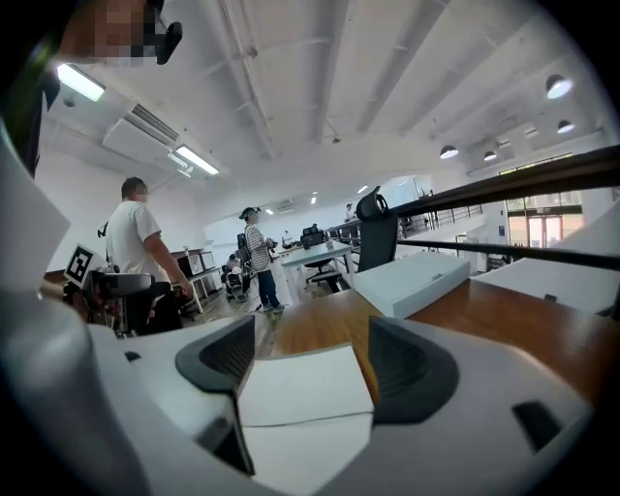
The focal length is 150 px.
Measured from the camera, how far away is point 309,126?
2.970 metres

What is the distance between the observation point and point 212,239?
13.450 ft

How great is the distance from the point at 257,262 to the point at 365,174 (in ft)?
12.721

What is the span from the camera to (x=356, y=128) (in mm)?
3404

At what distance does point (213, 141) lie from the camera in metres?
2.343

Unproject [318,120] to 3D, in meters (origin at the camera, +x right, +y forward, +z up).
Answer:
(0.205, 2.825, 2.944)

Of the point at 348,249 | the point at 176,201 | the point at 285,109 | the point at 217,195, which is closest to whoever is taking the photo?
the point at 348,249

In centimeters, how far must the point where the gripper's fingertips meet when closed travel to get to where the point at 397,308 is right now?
28.2

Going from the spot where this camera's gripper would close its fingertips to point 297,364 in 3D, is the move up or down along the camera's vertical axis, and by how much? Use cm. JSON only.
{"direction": "down", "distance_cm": 17.9}

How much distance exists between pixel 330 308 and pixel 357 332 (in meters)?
0.151

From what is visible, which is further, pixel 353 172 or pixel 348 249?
pixel 353 172

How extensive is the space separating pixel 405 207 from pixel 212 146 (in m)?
3.707

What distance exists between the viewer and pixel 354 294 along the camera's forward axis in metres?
0.486

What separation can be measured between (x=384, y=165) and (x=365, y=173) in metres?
0.716

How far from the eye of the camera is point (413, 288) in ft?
0.972

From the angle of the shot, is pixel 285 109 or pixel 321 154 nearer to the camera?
pixel 285 109

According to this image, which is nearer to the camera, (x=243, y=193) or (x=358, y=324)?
(x=358, y=324)

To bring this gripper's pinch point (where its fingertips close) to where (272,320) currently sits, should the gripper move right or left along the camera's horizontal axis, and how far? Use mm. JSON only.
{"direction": "left", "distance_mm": 484}

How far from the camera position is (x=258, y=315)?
1.985 meters

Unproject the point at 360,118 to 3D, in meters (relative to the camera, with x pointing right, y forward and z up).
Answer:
(1.357, 3.020, 3.348)

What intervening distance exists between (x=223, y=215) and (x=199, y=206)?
0.895 metres

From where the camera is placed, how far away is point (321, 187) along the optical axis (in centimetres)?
392.9

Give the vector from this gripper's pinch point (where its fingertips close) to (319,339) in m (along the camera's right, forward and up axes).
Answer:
(0.030, 0.203, -0.171)

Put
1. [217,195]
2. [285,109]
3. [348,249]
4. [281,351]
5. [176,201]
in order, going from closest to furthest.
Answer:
1. [281,351]
2. [348,249]
3. [285,109]
4. [176,201]
5. [217,195]

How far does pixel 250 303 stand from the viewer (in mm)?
2522

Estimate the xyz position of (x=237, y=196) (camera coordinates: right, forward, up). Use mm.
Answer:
(-2041, 3790, 1393)

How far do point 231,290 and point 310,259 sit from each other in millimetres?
2318
